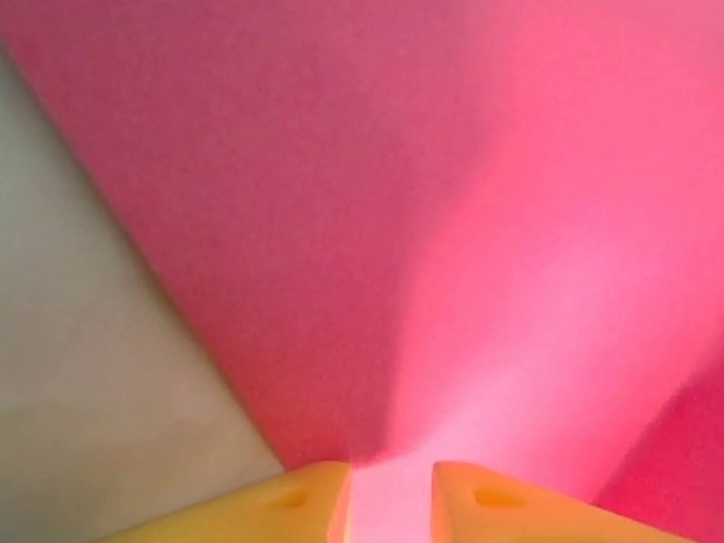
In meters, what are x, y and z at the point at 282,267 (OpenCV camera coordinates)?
(-0.007, 0.000, 0.066)

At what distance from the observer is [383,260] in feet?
0.243

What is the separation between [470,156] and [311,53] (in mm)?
25

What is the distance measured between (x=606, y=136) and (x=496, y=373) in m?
0.035

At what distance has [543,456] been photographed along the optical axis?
11.8 centimetres

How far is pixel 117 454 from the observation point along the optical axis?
0.067 meters

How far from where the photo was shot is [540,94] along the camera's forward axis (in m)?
0.078

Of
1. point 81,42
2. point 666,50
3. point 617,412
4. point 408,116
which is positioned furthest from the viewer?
point 617,412

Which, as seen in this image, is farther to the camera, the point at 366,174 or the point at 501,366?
the point at 501,366

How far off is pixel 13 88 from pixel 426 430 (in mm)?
67

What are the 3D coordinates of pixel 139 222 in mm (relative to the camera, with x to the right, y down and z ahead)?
(-17, -4, 55)

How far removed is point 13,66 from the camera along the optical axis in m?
0.044

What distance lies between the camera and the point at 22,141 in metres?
0.047

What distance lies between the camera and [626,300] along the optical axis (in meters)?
0.114

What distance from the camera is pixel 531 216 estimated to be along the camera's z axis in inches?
3.47

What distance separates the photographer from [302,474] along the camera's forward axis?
85 millimetres

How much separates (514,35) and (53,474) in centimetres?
5.9

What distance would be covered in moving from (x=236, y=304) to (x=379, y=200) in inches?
0.66

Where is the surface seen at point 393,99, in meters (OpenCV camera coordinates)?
(0.003, -0.016, 0.065)

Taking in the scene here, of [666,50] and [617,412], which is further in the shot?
[617,412]

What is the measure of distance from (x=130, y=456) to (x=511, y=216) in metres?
0.049

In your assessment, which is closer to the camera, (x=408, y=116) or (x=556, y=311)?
(x=408, y=116)

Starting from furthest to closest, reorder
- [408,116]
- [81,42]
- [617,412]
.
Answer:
[617,412] → [408,116] → [81,42]
